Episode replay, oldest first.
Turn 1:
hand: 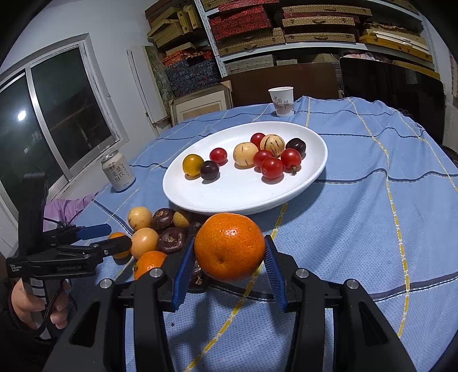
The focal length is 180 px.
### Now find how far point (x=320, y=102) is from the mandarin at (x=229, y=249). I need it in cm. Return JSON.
{"result_cm": 61.2}

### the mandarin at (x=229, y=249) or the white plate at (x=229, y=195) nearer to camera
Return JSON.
{"result": "mandarin"}

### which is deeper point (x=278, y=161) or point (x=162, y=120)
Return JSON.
{"result": "point (x=162, y=120)"}

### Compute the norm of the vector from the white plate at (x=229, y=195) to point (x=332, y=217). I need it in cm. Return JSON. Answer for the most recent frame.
{"result_cm": 13.5}

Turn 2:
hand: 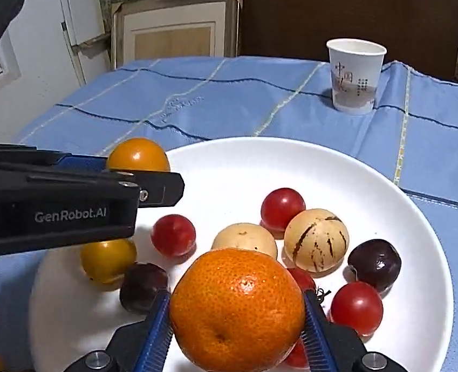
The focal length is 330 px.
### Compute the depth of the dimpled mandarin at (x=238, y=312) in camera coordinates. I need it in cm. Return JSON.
{"result_cm": 9.8}

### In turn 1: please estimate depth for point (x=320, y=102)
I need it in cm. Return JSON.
{"result_cm": 49.1}

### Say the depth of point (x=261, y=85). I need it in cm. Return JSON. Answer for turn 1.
{"result_cm": 114.3}

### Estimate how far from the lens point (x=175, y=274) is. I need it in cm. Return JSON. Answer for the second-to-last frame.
{"result_cm": 7.7}

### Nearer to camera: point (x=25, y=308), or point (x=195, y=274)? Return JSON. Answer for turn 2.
{"result": "point (x=195, y=274)"}

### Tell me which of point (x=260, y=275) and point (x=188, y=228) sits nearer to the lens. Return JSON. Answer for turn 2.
{"result": "point (x=260, y=275)"}

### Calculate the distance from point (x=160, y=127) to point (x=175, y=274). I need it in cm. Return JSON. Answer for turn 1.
{"result_cm": 172.9}

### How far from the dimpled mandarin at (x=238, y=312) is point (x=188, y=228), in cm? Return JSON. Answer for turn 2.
{"result_cm": 12.3}

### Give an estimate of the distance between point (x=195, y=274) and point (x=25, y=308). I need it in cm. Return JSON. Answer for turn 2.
{"result_cm": 18.6}

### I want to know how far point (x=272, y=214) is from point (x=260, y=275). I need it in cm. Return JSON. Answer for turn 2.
{"result_cm": 11.6}

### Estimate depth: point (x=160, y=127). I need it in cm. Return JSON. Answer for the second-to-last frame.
{"result_cm": 152.3}

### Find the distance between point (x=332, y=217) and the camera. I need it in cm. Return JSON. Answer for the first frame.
{"result_cm": 16.8}

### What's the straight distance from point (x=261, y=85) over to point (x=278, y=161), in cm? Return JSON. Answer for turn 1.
{"result_cm": 122.7}

